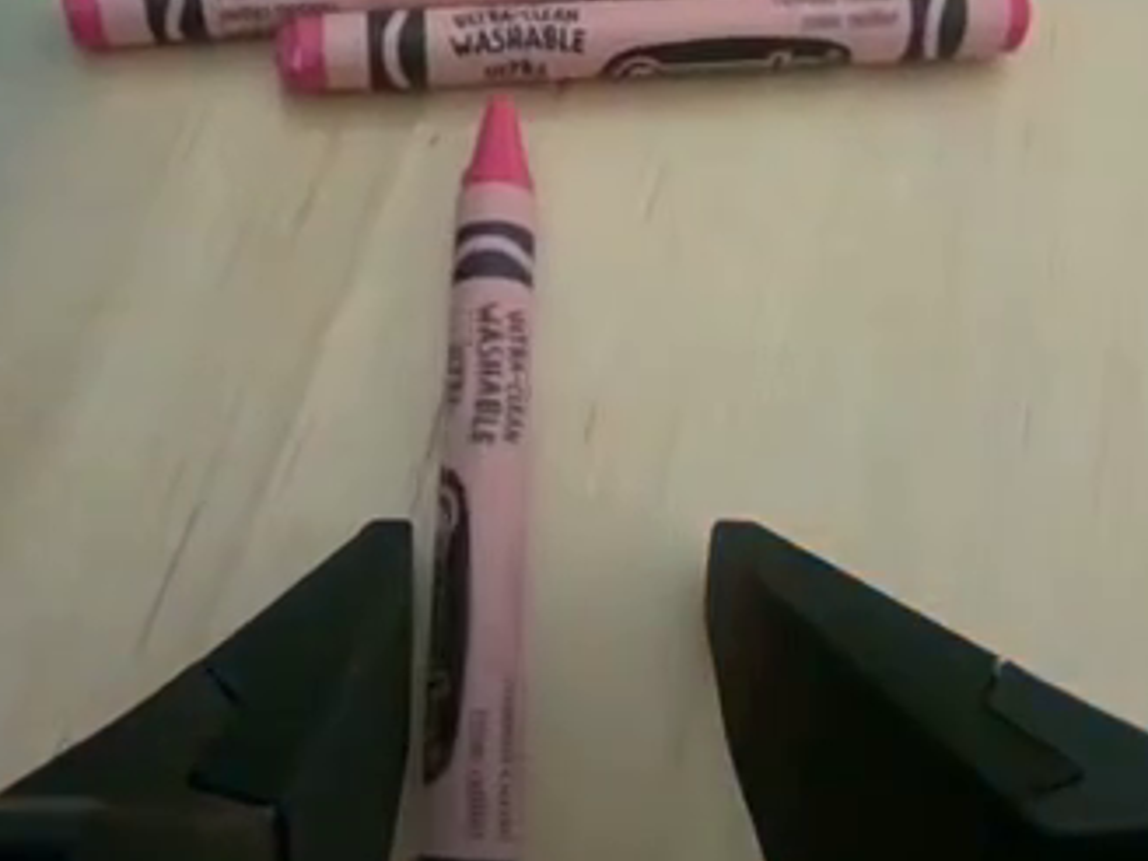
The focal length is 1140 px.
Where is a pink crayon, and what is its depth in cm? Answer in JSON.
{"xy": [477, 698], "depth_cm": 10.2}
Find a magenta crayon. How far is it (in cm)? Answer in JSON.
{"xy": [159, 5], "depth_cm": 12.8}
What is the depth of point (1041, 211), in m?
0.127
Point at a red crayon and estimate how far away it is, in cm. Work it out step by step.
Location: (817, 26)
Edge pixels: (277, 57), (1029, 16)
Size in the image = √((1029 - 277)² + (57 - 16)²) = 753 px
True size ≈ 8.4 cm
Distance = focal length × true size / size in the image = 1140 × 8.4 / 753 = 12.7 cm
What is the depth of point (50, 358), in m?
0.118
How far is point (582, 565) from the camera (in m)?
0.112
